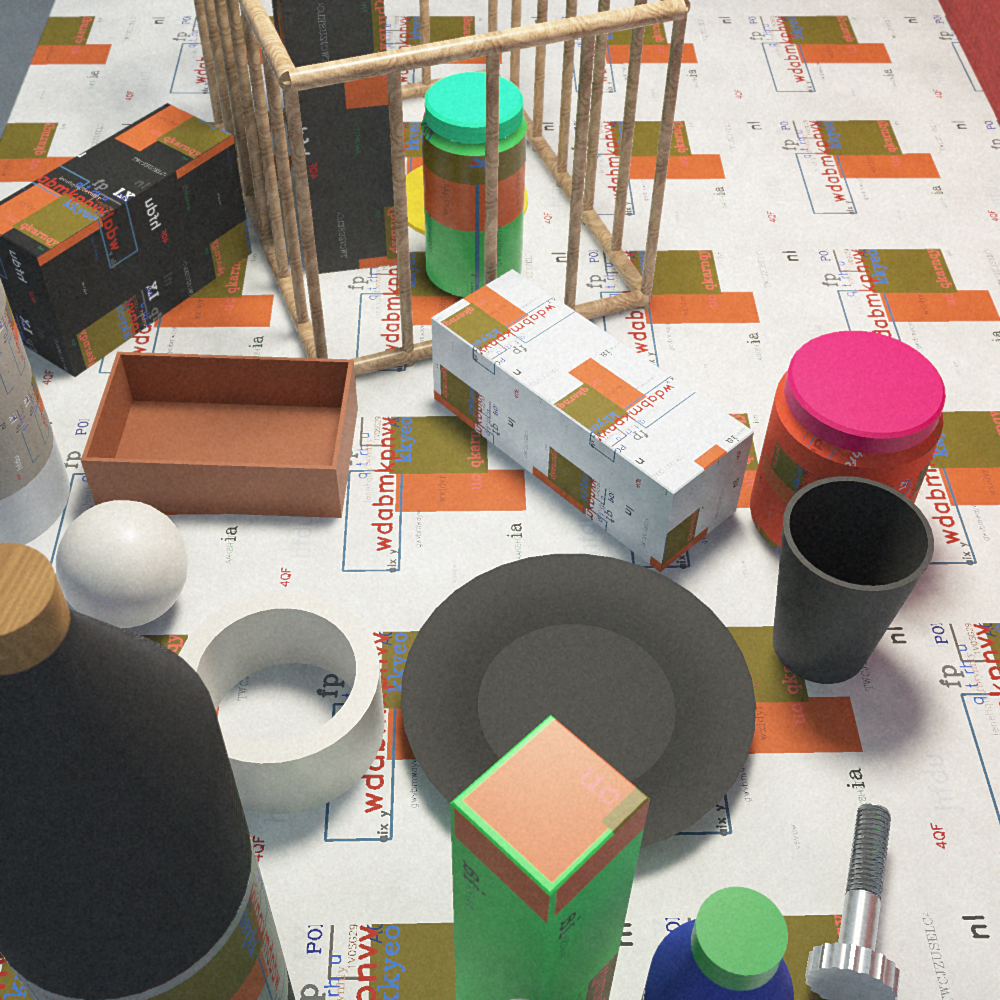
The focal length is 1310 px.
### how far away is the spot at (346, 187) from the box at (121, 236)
14.6 centimetres

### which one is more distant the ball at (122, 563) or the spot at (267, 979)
the ball at (122, 563)

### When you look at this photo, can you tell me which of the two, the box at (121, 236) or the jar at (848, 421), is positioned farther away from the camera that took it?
the box

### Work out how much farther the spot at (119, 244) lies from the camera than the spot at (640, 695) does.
13.1 centimetres

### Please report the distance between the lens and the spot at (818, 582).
61.3 centimetres

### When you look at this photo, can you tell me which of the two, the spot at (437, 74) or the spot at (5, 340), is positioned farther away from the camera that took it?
the spot at (437, 74)

